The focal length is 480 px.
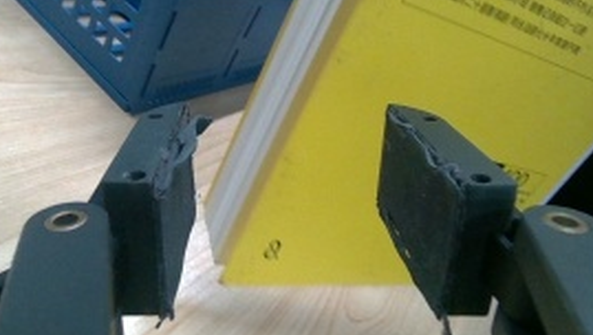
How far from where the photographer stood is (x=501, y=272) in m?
0.081

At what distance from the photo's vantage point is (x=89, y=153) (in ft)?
0.834

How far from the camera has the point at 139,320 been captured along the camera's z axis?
0.664 ft

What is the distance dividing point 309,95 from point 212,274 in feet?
0.420

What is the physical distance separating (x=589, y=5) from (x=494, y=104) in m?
0.043

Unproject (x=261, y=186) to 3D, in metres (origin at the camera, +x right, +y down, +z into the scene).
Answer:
(-0.012, 0.006, 0.163)

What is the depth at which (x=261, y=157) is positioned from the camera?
6.30 inches

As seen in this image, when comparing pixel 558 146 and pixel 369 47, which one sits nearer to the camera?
pixel 369 47

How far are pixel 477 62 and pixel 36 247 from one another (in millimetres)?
146

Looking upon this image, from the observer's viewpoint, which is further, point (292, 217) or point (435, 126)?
point (292, 217)

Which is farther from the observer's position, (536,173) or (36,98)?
(36,98)

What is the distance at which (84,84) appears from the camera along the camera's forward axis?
0.954 feet

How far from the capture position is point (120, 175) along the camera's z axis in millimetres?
78

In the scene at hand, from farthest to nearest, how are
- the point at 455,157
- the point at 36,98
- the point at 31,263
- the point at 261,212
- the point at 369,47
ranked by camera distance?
the point at 36,98, the point at 261,212, the point at 369,47, the point at 455,157, the point at 31,263

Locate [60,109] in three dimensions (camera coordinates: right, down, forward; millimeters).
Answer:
(-137, -34, 266)

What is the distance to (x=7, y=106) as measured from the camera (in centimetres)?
24.6

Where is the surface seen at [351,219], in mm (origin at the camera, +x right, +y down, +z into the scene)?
(21, 20, 188)

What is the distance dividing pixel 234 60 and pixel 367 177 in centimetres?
20.3

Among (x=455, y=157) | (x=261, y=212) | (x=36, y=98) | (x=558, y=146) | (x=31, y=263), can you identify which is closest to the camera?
(x=31, y=263)

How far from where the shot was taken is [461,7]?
149 millimetres

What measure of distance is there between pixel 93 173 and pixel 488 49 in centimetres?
19.5

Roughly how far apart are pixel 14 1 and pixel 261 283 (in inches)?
10.82

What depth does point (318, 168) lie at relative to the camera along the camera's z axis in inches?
6.58
